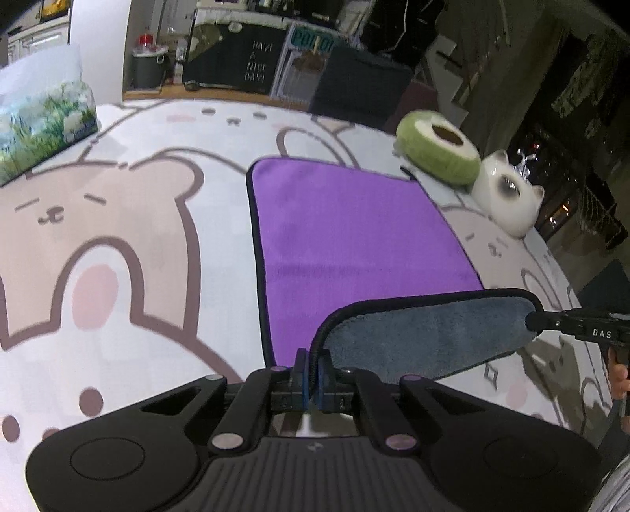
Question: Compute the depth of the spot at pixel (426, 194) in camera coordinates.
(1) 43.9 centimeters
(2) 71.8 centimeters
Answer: 1

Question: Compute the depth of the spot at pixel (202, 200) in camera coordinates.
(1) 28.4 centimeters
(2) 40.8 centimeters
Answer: 1

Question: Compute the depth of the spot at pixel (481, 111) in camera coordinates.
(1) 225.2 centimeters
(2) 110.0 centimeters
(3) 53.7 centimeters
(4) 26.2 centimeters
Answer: 1

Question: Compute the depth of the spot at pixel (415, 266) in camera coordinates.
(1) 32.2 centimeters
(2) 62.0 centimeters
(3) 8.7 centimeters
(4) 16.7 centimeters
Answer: 1

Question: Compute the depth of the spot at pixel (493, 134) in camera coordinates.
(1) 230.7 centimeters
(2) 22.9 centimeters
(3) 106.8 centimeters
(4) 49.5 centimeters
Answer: 1

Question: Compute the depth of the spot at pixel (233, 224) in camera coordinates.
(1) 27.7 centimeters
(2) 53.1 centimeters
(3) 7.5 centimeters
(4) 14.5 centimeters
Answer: 1

